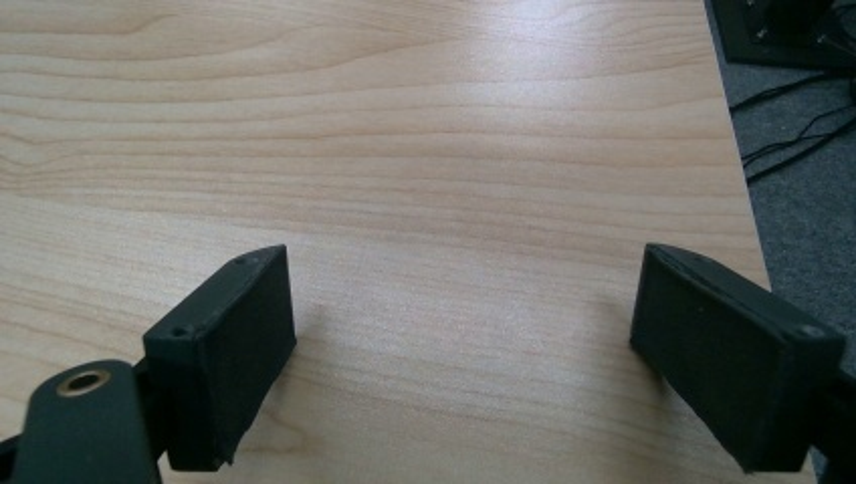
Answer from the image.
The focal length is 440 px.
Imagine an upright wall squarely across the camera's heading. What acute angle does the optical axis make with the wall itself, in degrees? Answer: 29 degrees
